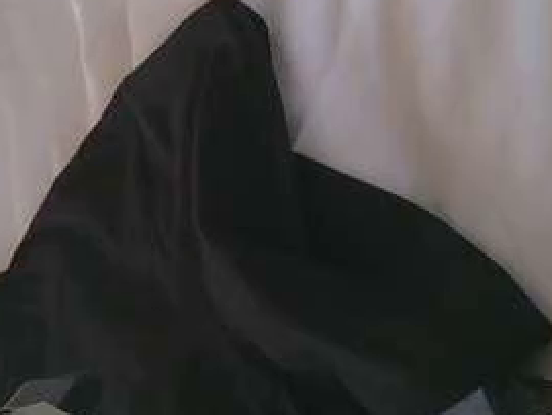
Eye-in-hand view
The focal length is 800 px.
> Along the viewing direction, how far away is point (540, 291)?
18.8cm
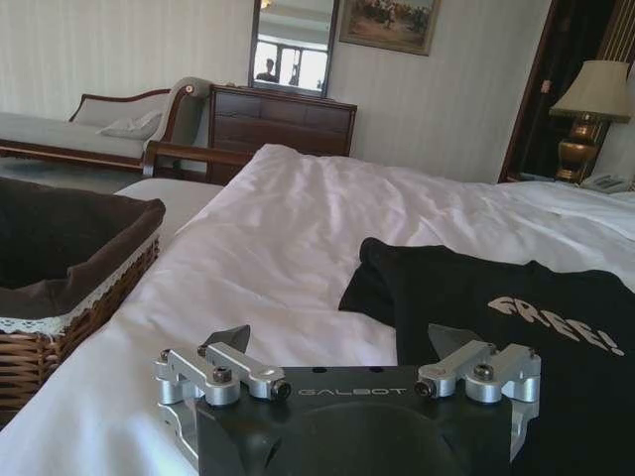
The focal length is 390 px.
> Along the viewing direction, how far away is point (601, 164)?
247.1cm
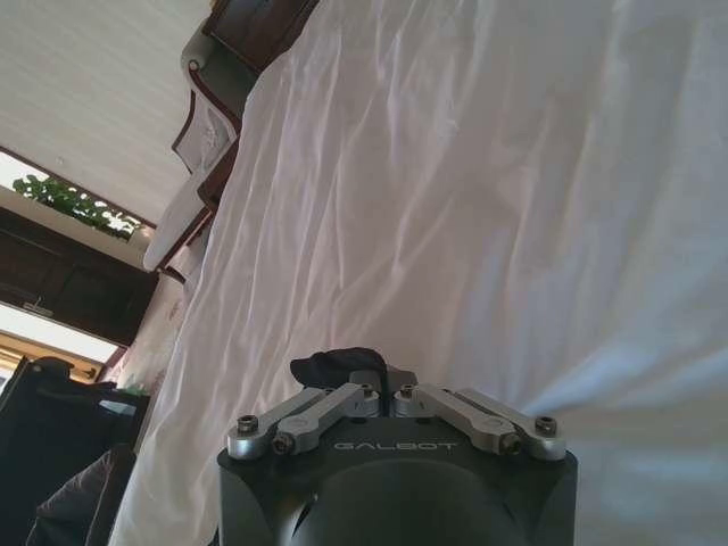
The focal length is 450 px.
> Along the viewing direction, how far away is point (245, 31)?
259.7cm
